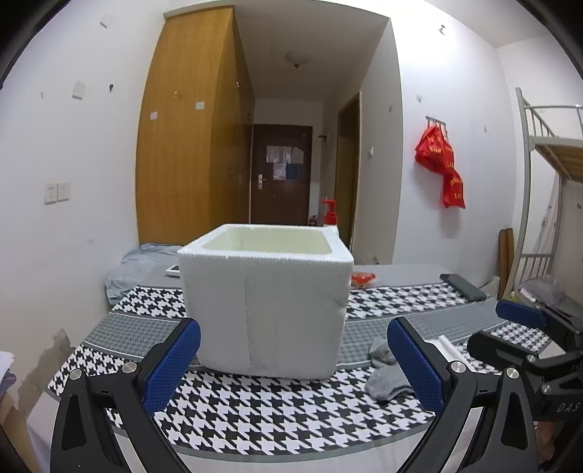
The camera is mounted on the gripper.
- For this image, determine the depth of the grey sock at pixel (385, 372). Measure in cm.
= 23.2
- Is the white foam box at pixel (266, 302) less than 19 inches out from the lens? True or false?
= true
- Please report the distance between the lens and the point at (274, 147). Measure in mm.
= 3745
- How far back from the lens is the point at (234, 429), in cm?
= 16.1
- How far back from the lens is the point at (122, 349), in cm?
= 24.2
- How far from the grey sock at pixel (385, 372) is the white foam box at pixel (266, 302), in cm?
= 18.2
